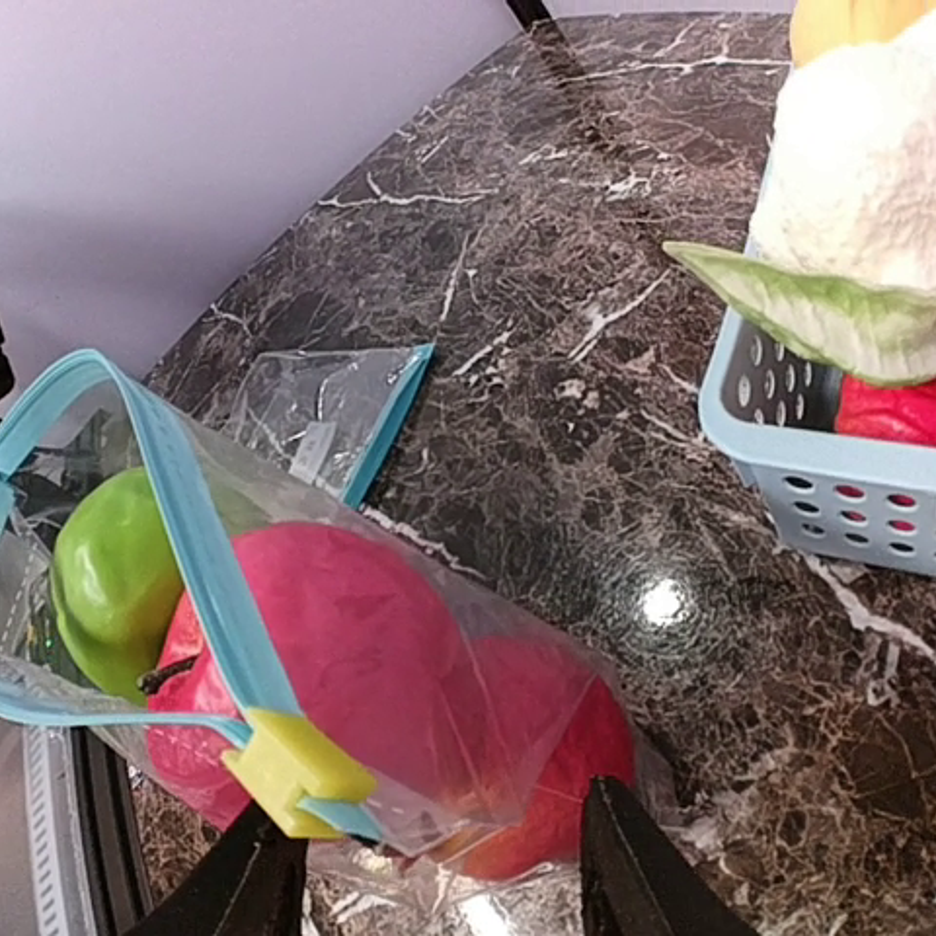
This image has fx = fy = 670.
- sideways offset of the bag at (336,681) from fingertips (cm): 2 to the left
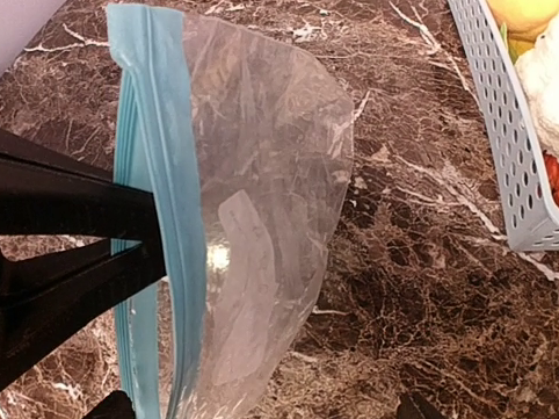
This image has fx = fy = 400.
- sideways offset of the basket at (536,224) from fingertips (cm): 15 to the right
